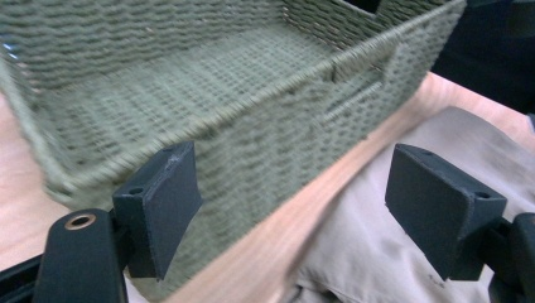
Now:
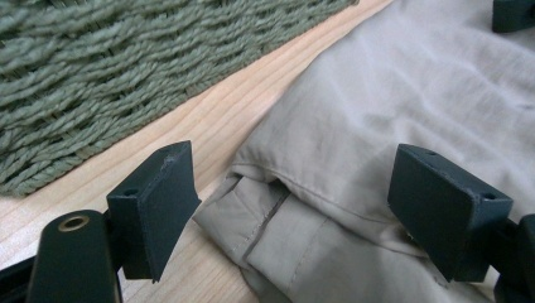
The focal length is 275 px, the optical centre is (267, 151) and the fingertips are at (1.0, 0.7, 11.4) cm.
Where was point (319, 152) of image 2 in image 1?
[354, 271]
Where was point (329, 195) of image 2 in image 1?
[365, 300]
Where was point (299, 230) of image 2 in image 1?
out of view
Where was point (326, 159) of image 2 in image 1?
[359, 276]
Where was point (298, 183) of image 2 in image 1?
[344, 294]
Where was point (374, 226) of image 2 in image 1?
out of view
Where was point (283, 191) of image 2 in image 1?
[331, 297]
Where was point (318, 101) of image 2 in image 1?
[350, 235]
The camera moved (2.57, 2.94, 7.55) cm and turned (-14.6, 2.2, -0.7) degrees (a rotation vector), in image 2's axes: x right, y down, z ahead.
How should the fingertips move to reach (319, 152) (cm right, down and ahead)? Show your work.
In image 1: (354, 271)
Lens distortion: small
With the camera's turn undone = (354, 271) rotated by (14.6, -2.2, 0.7) degrees = (336, 194)
Shift in y = 194 - 152 = 42 px
Pixels from centre = 194 - 151 = 43 px
Depth = (focal length * move down - pixels from centre * move ahead) / shift = (275 * 2.94 - 43 * 7.55) / 42 = (808.5 - 324.65) / 42 = 483.85 / 42 = 11.5 cm
Right of the camera = (x - centre x) * depth / focal length = (319 - 267) * 11.5 / 275 = 2.2 cm
Down from the camera = (y - centre y) * depth / focal length = (152 - 151) * 11.5 / 275 = 0.0 cm
From the fingertips = (right, down, depth) - fingertips = (2.2, 0.0, 11.5) - (1.0, 0.7, 11.4) = (1.2, -0.7, 0.1) cm
Is that point where the fingertips would close? yes
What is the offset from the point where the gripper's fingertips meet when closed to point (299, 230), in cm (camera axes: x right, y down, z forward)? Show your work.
In image 1: out of view, so can't triangulate
Depth: about 10.2 cm
Right of the camera = (x - centre x) * depth / focal length = (299 - 267) * 10.2 / 275 = 1.2 cm
Down from the camera = (y - centre y) * depth / focal length = (230 - 151) * 10.2 / 275 = 2.9 cm
From the fingertips = (right, down, depth) - fingertips = (1.2, 2.9, 10.2) - (1.0, 0.7, 11.4) = (0.2, 2.2, -1.2) cm
Is that point where the fingertips would close? maybe
